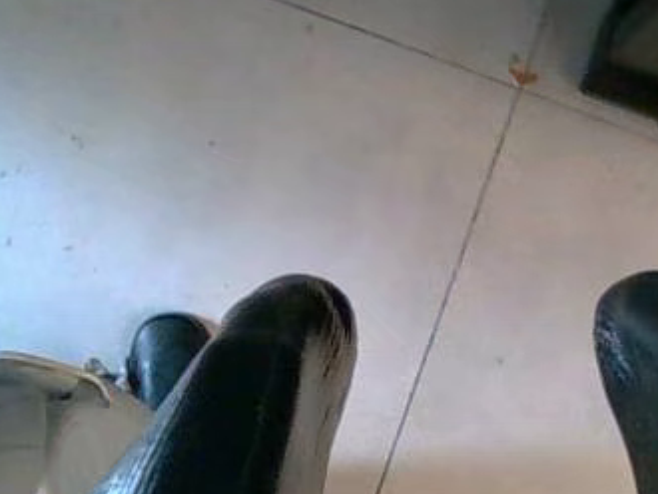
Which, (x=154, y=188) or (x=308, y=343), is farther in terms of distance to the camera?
(x=154, y=188)

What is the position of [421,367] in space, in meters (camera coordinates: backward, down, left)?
(-0.679, 0.102, -0.079)

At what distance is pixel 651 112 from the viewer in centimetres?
66.7

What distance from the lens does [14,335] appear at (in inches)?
26.52

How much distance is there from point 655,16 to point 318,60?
0.892 feet

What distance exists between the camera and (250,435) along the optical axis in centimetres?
6.6

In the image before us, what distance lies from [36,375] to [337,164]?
1.166 feet

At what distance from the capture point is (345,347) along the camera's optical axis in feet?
0.348

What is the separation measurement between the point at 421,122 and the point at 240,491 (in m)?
0.634

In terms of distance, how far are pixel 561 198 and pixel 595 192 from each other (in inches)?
1.22

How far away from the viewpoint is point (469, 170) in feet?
2.226

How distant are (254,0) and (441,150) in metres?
0.198

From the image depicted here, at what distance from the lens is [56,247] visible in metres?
0.679

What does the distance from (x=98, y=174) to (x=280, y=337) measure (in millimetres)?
628

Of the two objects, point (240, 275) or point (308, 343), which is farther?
point (240, 275)

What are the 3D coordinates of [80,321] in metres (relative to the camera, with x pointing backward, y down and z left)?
(-0.676, 0.060, 0.196)

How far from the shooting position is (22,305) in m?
0.678

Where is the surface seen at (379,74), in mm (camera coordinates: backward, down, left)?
(-678, -145, -44)

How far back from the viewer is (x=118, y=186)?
0.678m

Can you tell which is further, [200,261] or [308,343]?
[200,261]

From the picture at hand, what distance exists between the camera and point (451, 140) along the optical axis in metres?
0.678
